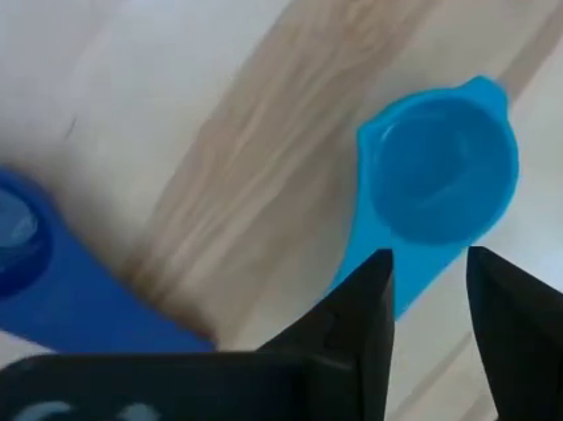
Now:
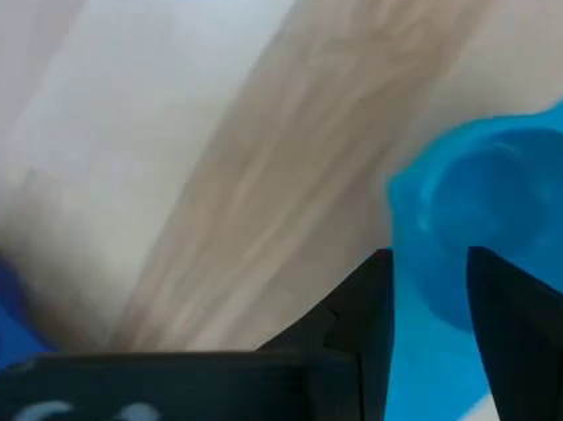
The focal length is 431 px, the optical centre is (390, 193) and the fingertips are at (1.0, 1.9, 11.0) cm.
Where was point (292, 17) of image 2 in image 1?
[284, 15]
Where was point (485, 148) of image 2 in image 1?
[422, 110]
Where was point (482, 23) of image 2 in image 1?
[418, 28]
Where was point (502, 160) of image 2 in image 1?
[431, 121]
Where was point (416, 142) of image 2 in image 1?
[371, 109]
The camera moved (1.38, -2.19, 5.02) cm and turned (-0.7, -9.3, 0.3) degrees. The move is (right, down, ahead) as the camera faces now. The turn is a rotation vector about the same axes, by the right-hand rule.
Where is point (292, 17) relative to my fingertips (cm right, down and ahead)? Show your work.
Match in image 1: (284, 15)
Lens distortion: small
Corrected for the turn = (284, 15) rotated by (0.7, 9.3, -0.3) degrees = (355, 14)
Parallax in x = 355 - 292 = 63 px
Pixels from centre = 355 - 390 = -35 px
Depth = (focal length * move right - pixels from centre * move ahead) / parallax = (431 * 1.38 - (-35) * 5.02) / 63 = (594.78 - (-175.7)) / 63 = 770.48 / 63 = 12.2 cm
Right of the camera = (x - centre x) * depth / focal length = (292 - 390) * 12.2 / 431 = -2.8 cm
Down from the camera = (y - centre y) * depth / focal length = (17 - 193) * 12.2 / 431 = -5.0 cm
From the fingertips = (right, down, depth) - fingertips = (-2.8, -5.0, 12.2) - (1.0, 1.9, 11.0) = (-3.8, -6.9, 1.2) cm
Would the fingertips close on that exact spot? no
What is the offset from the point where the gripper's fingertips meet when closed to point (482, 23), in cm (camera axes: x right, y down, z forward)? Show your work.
Match in image 1: (418, 28)
Lens distortion: small
Corrected for the turn = (418, 28) rotated by (0.7, 9.3, -0.3) degrees = (489, 18)
Parallax in x = 489 - 482 = 7 px, too small to triangulate
Depth: about 12.7 cm
Right of the camera = (x - centre x) * depth / focal length = (482 - 390) * 12.7 / 431 = 2.7 cm
Down from the camera = (y - centre y) * depth / focal length = (23 - 193) * 12.7 / 431 = -5.0 cm
From the fingertips = (right, down, depth) - fingertips = (2.7, -5.0, 12.7) - (1.0, 1.9, 11.0) = (1.7, -6.9, 1.7) cm
Would the fingertips close on that exact spot? no
